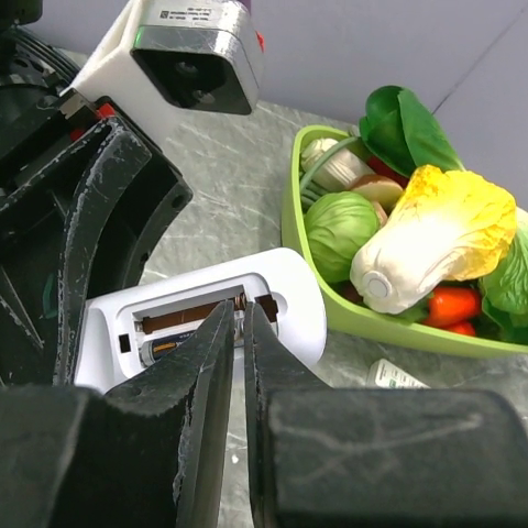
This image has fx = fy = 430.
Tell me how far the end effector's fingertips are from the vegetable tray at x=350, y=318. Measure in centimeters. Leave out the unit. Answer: 29.3
